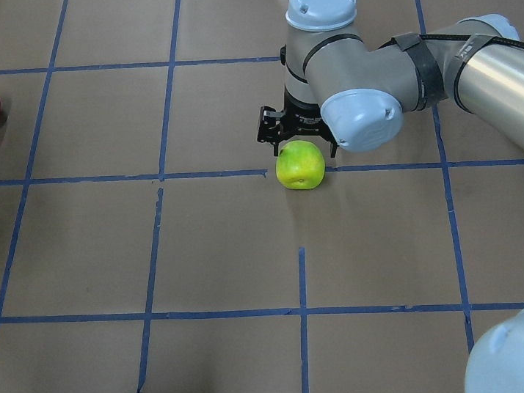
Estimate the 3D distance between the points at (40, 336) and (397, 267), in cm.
56.4
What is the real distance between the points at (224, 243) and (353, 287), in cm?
21.8
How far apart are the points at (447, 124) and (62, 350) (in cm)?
73.0
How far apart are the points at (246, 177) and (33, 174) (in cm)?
37.9
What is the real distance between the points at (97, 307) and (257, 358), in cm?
26.5
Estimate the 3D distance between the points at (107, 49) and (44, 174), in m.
0.284
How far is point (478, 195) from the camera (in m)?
0.849
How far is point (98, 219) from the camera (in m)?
0.868
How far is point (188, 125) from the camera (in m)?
0.938
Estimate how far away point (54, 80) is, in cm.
99.2
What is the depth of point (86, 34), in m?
1.038
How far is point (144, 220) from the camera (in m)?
0.865
